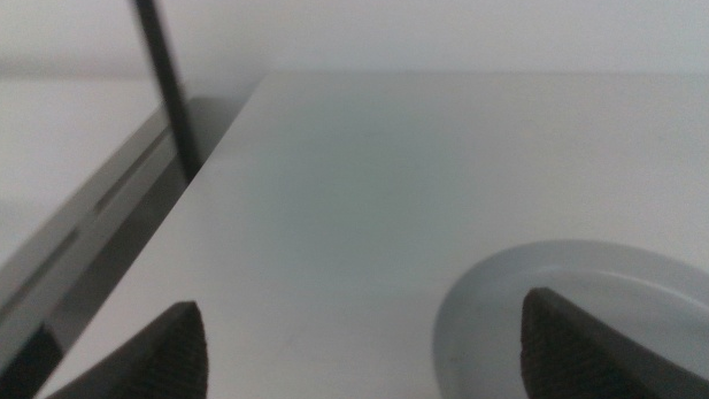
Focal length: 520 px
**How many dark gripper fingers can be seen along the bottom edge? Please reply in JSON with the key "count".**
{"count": 2}

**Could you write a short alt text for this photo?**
A blurry view of a pale tabletop with a round grey dish at the lower right and dark gripper fingers at the bottom edge.

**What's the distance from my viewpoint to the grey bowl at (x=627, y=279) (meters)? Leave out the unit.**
0.309

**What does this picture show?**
It shows a plain, light-coloured surface with a rounded grey dish partly in view on the right, a dark slanted pole at the upper left, and the dark tips of a gripper in the foreground.

